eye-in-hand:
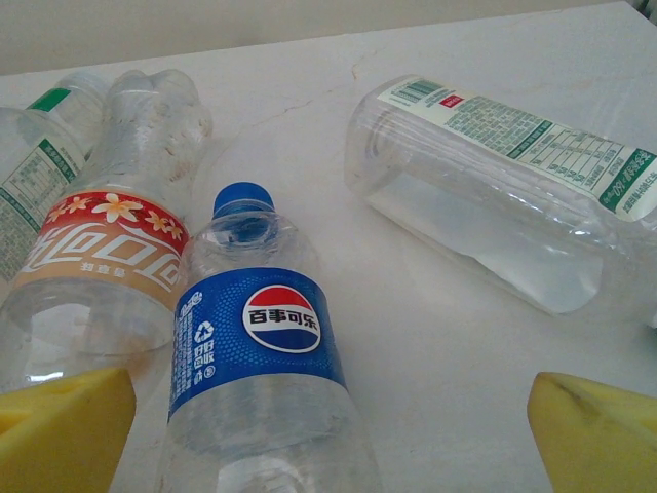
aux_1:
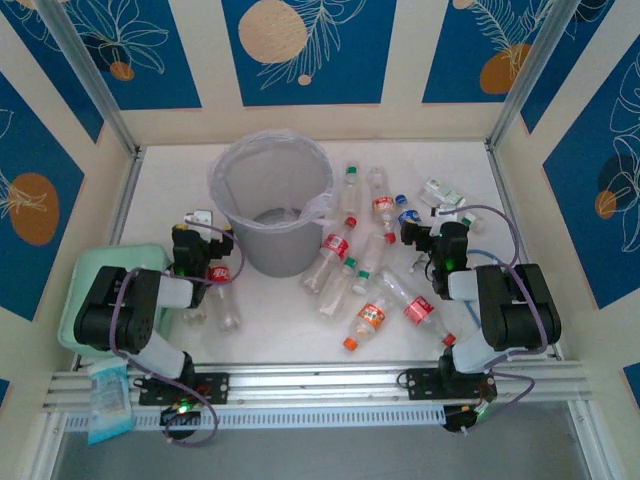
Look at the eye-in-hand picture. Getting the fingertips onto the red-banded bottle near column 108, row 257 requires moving 82 mm left, 3 mm up and 60 mm forward.
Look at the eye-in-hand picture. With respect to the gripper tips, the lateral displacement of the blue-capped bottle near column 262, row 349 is 20 mm left.
